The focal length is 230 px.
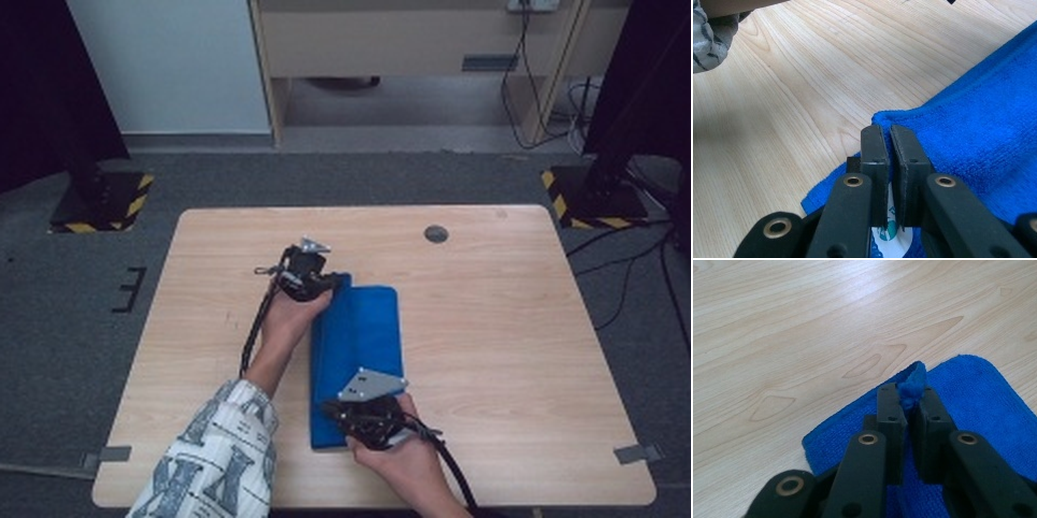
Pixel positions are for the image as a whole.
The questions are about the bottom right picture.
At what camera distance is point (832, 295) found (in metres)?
0.222

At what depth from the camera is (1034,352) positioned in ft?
0.670

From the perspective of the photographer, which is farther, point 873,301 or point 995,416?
point 873,301

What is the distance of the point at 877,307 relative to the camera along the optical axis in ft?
0.717

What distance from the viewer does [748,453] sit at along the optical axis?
14.8 cm

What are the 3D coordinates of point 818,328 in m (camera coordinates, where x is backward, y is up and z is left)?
(-0.201, 0.052, 0.039)

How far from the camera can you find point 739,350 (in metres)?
0.185

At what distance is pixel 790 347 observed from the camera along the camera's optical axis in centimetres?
18.9

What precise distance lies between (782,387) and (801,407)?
0.85 inches

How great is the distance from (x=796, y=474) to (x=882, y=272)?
0.236 m

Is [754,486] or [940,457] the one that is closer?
[940,457]

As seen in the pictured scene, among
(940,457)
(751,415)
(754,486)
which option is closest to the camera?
(940,457)

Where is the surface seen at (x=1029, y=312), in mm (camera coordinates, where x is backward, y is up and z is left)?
(-232, 81, -172)

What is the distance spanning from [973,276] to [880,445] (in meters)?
0.262

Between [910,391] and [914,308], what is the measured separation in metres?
0.147

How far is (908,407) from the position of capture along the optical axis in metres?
0.096

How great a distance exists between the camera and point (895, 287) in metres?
0.234
